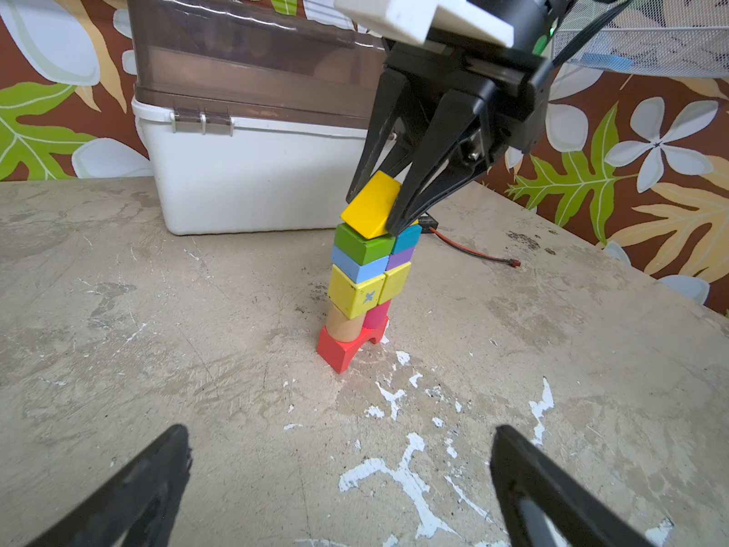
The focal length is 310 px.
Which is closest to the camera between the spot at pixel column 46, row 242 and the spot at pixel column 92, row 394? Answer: the spot at pixel column 92, row 394
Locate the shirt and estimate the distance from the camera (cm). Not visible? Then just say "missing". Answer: missing
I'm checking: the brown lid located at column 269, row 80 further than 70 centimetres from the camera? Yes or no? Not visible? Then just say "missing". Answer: no
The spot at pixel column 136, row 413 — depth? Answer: 19.7 centimetres
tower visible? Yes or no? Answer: yes
